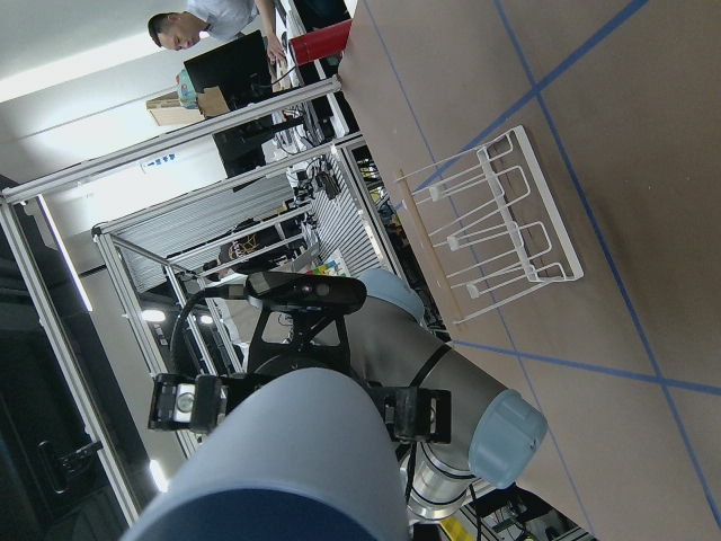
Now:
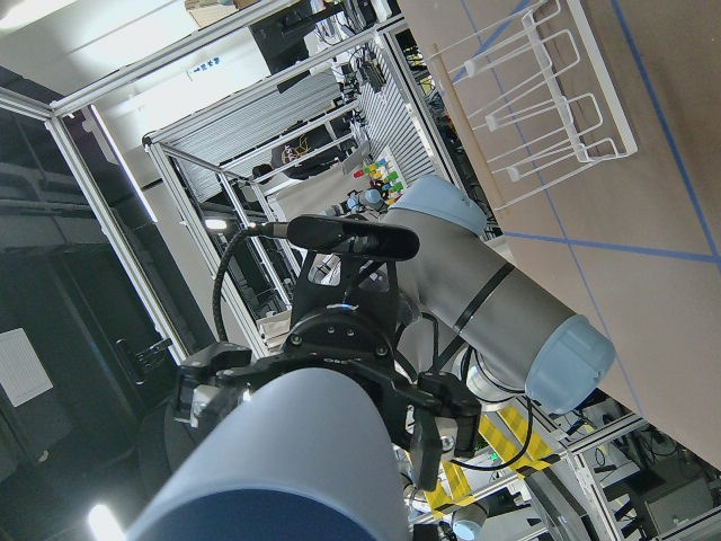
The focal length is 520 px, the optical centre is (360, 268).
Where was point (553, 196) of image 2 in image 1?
[506, 313]
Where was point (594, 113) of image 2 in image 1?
[543, 239]
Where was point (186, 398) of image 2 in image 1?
moved
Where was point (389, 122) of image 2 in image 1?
[341, 227]
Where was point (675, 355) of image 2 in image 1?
[624, 473]
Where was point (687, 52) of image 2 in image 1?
[627, 195]
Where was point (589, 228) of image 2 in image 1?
[538, 343]
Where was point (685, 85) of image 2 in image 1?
[626, 223]
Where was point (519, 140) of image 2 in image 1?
[471, 256]
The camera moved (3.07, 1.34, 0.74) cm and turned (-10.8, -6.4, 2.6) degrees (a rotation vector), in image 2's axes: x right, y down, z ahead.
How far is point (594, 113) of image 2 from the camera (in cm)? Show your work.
Same point in image 1: (543, 239)
Lens distortion: small
Without the rotation = (543, 239) rotated by (10.8, 6.4, -2.6) degrees = (614, 124)
Parallax in x = 614 - 594 = 20 px
Pixels from centre = 614 - 360 = 254 px
Depth = (focal length · move right - pixels from centre · move ahead) / parallax = (520 · 3.07 - 254 · 0.74) / 20 = (1596.4 - 187.96) / 20 = 1408.44 / 20 = 70.4 cm
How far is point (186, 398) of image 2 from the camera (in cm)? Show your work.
Same point in image 1: it moved, so can't triangulate
Depth by eye ≈ 24.5 cm
